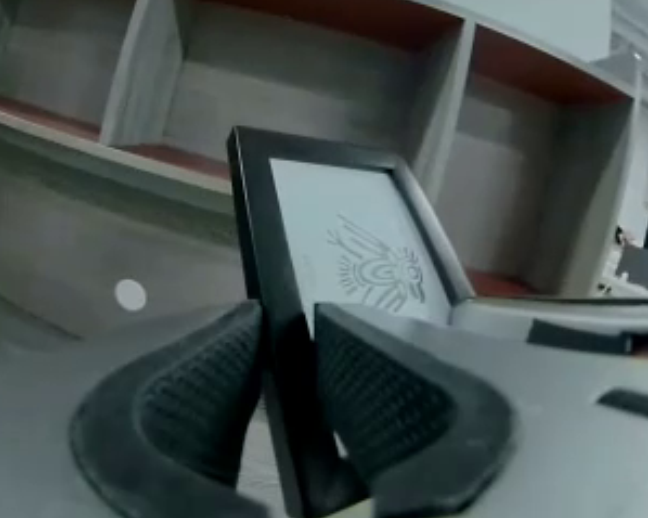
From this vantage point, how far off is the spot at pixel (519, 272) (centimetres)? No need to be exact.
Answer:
About 49 cm.
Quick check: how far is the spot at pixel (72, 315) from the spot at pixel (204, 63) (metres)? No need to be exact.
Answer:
About 0.44 m.
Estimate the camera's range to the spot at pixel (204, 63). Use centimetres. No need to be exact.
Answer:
About 34 cm.
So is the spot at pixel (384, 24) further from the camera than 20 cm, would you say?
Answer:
Yes.
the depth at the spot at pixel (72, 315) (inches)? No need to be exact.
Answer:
About 18 in.
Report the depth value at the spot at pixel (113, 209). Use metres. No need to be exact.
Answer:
About 0.40 m.
